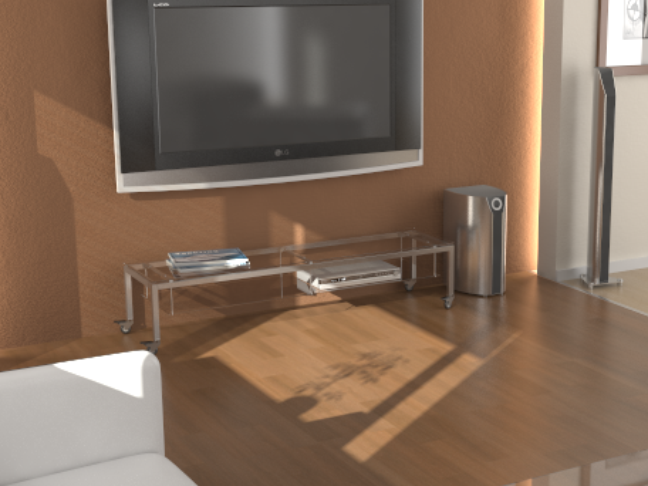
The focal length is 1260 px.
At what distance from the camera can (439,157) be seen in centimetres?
663

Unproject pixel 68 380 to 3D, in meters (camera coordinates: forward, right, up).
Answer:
(3.47, -0.68, -0.37)

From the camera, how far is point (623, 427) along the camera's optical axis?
15.4ft

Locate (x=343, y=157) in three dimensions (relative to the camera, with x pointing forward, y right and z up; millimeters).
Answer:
(6294, 99, 427)

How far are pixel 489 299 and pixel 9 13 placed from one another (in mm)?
2694

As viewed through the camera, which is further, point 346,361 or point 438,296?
point 438,296

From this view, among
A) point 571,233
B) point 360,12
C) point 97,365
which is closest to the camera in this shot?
point 97,365

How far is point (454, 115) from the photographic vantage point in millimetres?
6622

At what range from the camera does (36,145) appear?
18.7 ft

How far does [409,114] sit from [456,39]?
0.50m

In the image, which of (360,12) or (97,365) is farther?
(360,12)

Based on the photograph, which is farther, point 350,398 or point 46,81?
point 46,81

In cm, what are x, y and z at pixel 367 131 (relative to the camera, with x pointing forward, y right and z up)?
(631, 22, 56)

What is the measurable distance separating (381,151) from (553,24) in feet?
3.85

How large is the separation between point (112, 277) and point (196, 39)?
1.17 m

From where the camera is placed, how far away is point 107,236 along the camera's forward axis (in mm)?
5926

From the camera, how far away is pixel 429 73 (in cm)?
651

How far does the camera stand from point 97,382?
350 cm

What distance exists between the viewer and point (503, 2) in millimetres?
6621

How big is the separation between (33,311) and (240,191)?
3.65 feet

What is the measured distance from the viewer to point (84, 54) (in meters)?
5.72

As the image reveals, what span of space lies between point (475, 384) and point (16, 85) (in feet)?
7.73

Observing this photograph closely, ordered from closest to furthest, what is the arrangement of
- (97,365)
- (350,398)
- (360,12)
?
(97,365) < (350,398) < (360,12)
